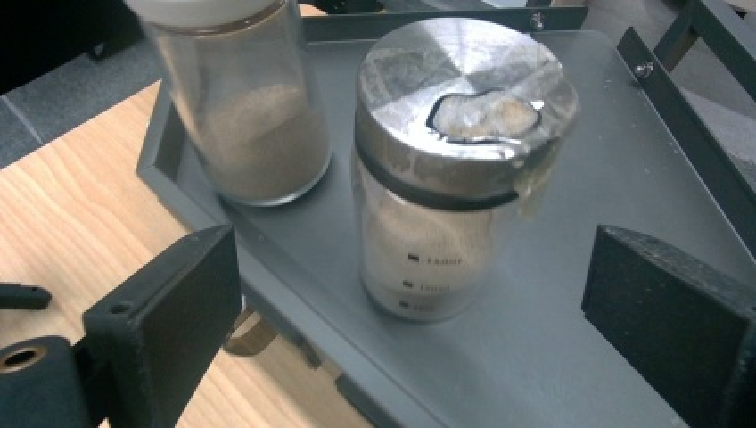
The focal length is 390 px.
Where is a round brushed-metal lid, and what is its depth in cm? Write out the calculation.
Pixel: (446, 168)
Opposite edges: (358, 109), (573, 119)
Span in pixels = sqrt((573 - 358)^2 + (119 - 109)^2) = 215 px
True span ≈ 4.9 cm
Depth = focal length * true span / span in pixels = 390 * 4.9 / 215 = 8.9 cm
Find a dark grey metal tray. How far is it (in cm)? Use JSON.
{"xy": [569, 355], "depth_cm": 16.1}
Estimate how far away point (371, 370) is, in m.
0.142
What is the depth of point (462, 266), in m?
0.123
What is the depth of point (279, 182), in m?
0.185
